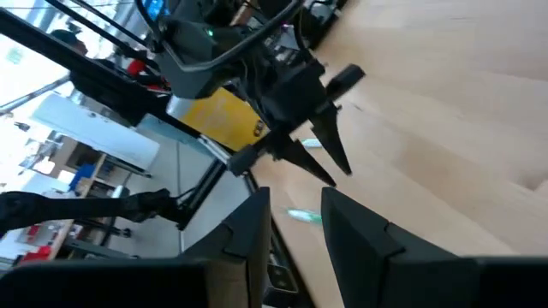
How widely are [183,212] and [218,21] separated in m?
0.613

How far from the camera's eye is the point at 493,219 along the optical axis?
0.773ft

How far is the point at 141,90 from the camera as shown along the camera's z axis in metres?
0.614

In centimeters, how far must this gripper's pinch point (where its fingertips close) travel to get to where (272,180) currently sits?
43.7

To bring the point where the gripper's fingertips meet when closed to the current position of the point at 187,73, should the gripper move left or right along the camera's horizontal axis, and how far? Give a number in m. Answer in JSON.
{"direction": "left", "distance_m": 0.087}

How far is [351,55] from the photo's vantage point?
532 millimetres

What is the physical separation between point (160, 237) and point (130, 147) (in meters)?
2.524

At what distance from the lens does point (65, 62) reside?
549mm

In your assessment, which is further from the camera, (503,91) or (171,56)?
(503,91)

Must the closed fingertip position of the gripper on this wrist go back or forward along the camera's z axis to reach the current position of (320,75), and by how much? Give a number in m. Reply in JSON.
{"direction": "forward", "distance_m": 0.150}

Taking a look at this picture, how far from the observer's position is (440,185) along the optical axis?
11.20 inches

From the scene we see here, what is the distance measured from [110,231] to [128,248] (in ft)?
1.417

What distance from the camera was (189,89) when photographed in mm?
256

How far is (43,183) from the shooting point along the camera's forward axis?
4.475m

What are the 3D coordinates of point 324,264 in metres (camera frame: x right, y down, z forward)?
(0.067, 0.144, 0.353)

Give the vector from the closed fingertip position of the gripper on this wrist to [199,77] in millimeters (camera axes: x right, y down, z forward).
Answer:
(-75, -85, 136)

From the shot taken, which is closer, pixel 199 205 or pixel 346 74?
pixel 346 74

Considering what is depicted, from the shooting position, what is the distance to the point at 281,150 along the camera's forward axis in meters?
0.298

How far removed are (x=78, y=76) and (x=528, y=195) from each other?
75.2 cm

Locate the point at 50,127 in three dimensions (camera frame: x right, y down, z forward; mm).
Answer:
(-3775, -407, 4668)

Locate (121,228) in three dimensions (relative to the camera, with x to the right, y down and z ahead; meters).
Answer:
(-2.542, 1.295, 4.635)

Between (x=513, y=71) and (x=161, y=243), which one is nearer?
(x=513, y=71)

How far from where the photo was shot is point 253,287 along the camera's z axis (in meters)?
0.069

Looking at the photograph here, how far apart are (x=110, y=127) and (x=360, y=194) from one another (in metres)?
5.840

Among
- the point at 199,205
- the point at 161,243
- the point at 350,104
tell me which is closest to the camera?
the point at 350,104

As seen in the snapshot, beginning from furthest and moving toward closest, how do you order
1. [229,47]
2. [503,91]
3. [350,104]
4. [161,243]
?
[161,243], [350,104], [503,91], [229,47]

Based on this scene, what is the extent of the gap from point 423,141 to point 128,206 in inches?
26.62
